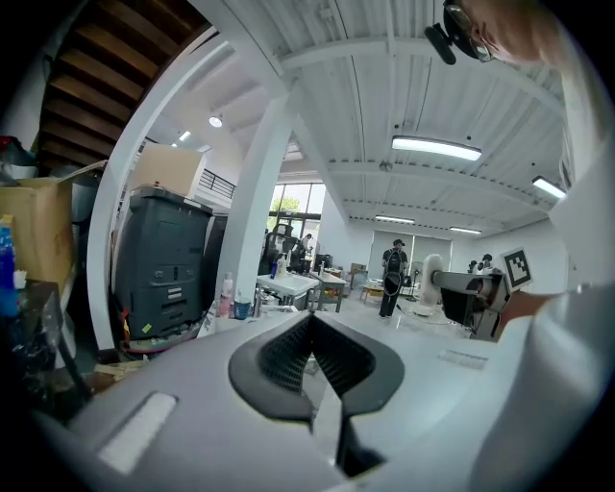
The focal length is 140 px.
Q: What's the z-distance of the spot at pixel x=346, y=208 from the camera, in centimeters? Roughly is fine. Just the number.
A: 426
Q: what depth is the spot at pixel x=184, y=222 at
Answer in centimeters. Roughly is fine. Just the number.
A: 74
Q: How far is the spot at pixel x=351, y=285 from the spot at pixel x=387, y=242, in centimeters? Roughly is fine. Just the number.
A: 217
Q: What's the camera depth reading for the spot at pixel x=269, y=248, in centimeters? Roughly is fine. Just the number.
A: 179
